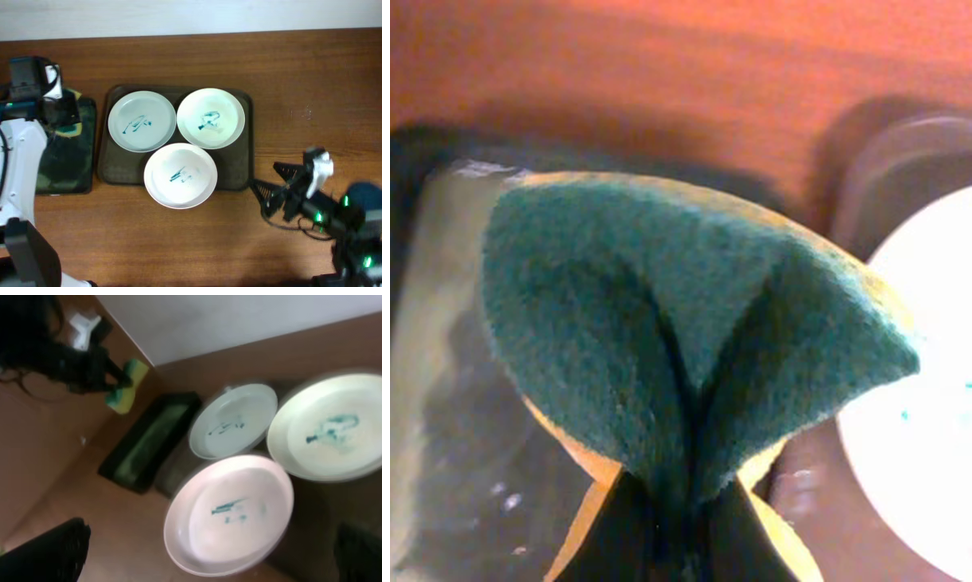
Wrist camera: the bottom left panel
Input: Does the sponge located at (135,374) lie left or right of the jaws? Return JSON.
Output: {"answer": "left"}
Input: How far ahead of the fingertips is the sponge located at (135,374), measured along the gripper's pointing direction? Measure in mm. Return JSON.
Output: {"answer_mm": 405}
